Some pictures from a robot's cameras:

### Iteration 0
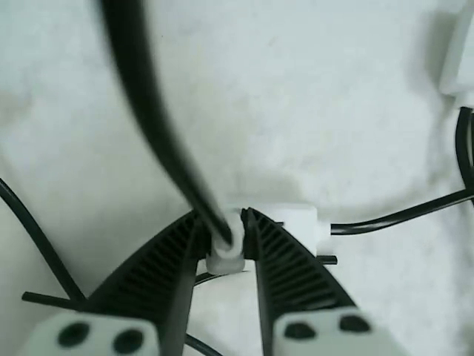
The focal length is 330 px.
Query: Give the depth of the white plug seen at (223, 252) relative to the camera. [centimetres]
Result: 12.4cm

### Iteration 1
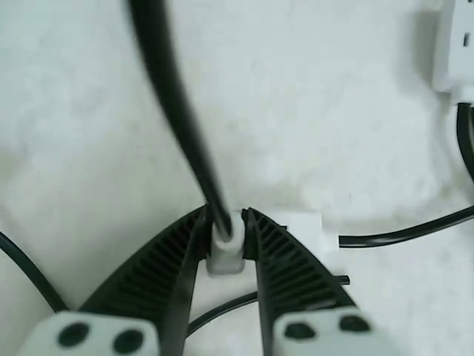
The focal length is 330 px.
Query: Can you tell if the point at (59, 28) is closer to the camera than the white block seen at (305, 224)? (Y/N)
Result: N
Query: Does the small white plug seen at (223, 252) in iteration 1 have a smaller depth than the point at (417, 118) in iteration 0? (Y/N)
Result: Y

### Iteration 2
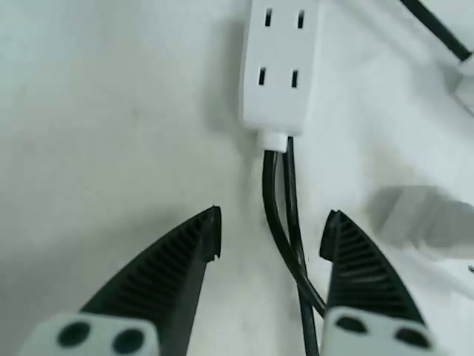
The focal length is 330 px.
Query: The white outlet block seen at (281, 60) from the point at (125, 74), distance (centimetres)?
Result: 6.7cm

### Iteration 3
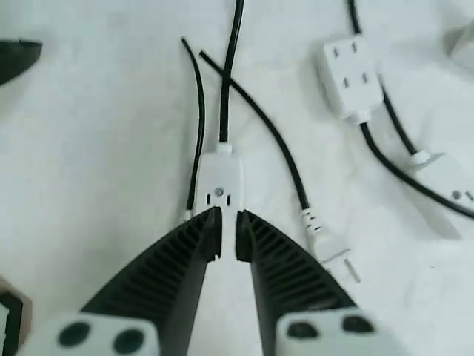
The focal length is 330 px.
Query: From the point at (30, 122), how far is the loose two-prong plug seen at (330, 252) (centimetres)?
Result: 21.1cm
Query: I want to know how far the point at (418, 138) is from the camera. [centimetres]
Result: 21.4cm
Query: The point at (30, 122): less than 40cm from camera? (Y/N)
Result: Y
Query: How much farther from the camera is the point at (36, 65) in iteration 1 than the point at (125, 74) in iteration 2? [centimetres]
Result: 2.2cm
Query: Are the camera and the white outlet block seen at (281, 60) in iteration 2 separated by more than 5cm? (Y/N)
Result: Y
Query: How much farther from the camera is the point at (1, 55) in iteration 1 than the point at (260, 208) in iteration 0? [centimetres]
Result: 2.3cm
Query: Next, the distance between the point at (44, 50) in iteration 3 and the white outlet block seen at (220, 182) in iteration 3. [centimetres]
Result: 15.9cm
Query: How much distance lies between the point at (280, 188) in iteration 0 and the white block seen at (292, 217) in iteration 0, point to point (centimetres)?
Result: 1.4cm
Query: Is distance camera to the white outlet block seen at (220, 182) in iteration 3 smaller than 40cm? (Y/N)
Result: Y
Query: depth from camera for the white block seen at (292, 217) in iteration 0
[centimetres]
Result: 14.3cm
